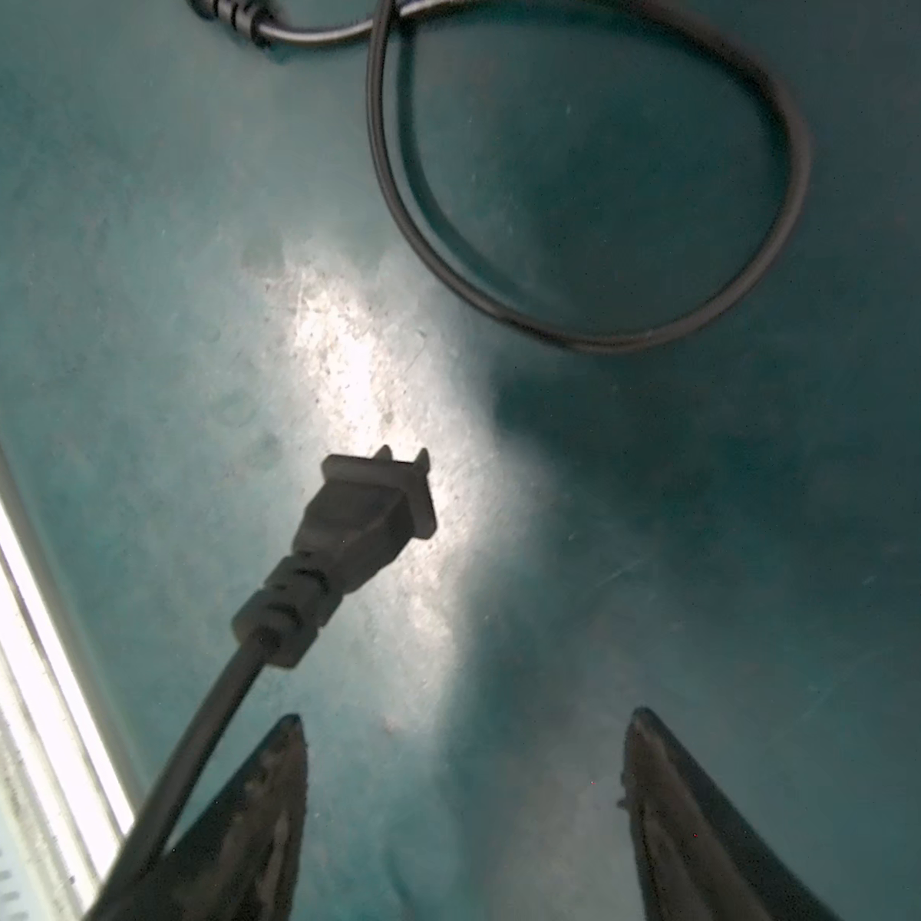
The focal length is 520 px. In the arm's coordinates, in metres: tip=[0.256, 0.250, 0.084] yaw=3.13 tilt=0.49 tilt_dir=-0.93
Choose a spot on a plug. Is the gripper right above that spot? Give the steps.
Plug: pixel (288, 609)
Where the gripper would land: (529, 599)
Error right in the image ≈ -0.027 m
Error up in the image ≈ 0.025 m
Image right, in the arm's axes = (cos(yaw), sin(yaw)) = (cos(3.13), sin(3.13)) = (-1.000, 0.012)
Image up, in the arm's axes = (-sin(yaw), cos(yaw)) = (-0.012, -1.000)
Move = error right × image right + error up × image up = -0.027 × (-1.000, 0.012) + 0.025 × (-0.012, -1.000) = (0.027, -0.025) m
Goal = tip + move = (0.256, 0.250) + (0.027, -0.025) = (0.283, 0.225) m
Length of the move = √(0.027² + (-0.025)²) = 0.037 m
Lined up (within 0.02 m)? 0.037 ≥ 0.02, so no
